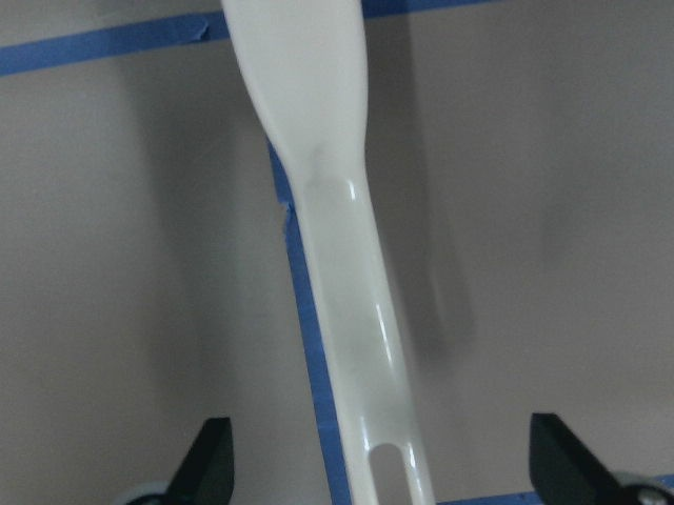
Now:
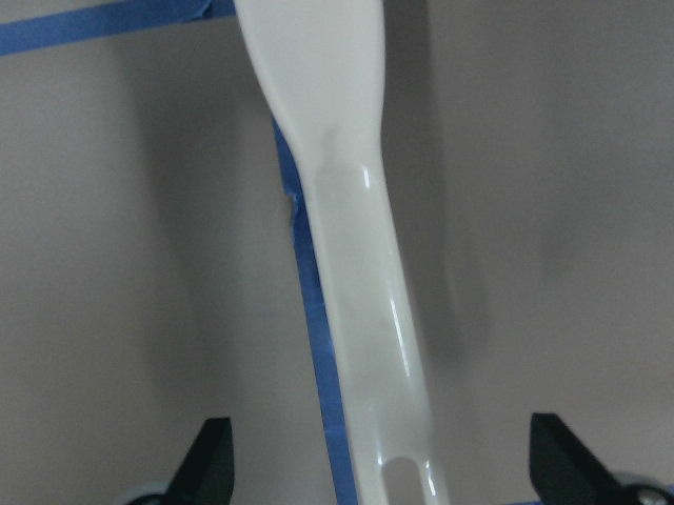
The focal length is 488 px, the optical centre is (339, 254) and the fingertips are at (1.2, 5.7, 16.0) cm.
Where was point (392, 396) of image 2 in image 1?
[377, 386]
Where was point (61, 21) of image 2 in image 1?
[68, 43]
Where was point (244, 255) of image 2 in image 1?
[240, 259]
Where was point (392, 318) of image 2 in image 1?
[376, 316]
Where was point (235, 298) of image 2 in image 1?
[232, 300]
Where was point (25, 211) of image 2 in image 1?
[32, 217]
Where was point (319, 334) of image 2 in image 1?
[311, 333]
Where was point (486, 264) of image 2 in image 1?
[470, 268]
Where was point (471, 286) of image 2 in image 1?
[455, 289]
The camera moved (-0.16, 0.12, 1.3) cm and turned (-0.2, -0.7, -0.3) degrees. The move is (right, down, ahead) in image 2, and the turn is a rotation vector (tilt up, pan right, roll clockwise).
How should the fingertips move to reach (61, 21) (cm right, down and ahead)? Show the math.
Match in image 1: (68, 43)
Lens distortion: small
With the camera's turn undone = (68, 43) rotated by (0.2, 0.7, 0.3) degrees = (76, 41)
Disparity in y = 41 - 21 = 20 px
Pixels from centre = 41 - 254 = -213 px
Depth = (focal length * move down - pixels from centre * move ahead) / disparity = (488 * 0.12 - (-213) * 1.3) / 20 = (58.56 - (-276.9)) / 20 = 335.46 / 20 = 16.8 cm
Right of the camera = (x - centre x) * depth / focal length = (61 - 339) * 16.8 / 488 = -9.6 cm
Down from the camera = (y - centre y) * depth / focal length = (21 - 254) * 16.8 / 488 = -8.0 cm
From the fingertips = (right, down, depth) - fingertips = (-9.6, -8.0, 16.8) - (1.2, 5.7, 16.0) = (-10.8, -13.7, 0.8) cm
Would closing now pinch that exact spot? no
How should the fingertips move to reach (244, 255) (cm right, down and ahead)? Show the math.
Match in image 1: (240, 259)
Lens distortion: small
With the camera's turn undone = (240, 259) rotated by (0.2, 0.7, 0.3) degrees = (246, 257)
Disparity in x = 246 - 244 = 2 px, too small to triangulate
Depth by eye: about 20.0 cm
Right of the camera = (x - centre x) * depth / focal length = (244 - 339) * 20.0 / 488 = -3.9 cm
Down from the camera = (y - centre y) * depth / focal length = (255 - 254) * 20.0 / 488 = 0.0 cm
From the fingertips = (right, down, depth) - fingertips = (-3.9, 0.0, 20.0) - (1.2, 5.7, 16.0) = (-5.1, -5.7, 4.0) cm
Would closing now pinch that exact spot? no
